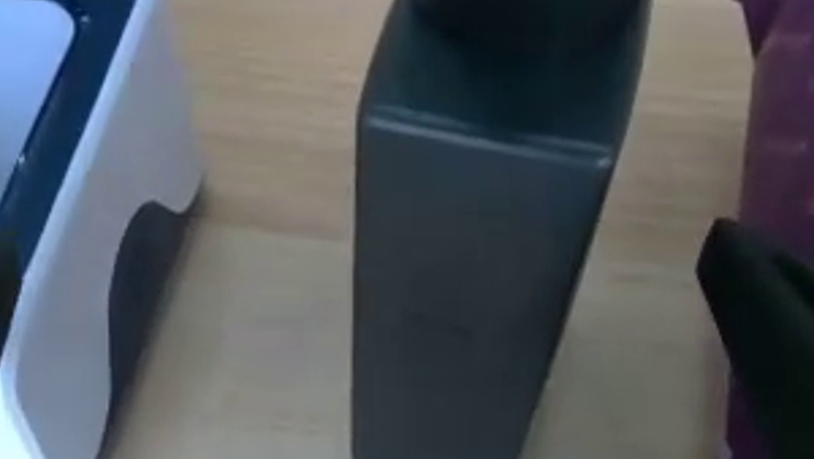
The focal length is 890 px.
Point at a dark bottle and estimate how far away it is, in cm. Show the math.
Location: (506, 63)
Opposite edges: (361, 100), (614, 158)
Size in pixels = √((614 − 361)² + (158 − 100)²) = 260 px
True size ≈ 3.3 cm
Depth = focal length × true size / size in pixels = 890 × 3.3 / 260 = 11.3 cm
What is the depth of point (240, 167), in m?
0.25
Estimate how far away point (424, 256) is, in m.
0.13
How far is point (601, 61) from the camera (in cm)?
11.5
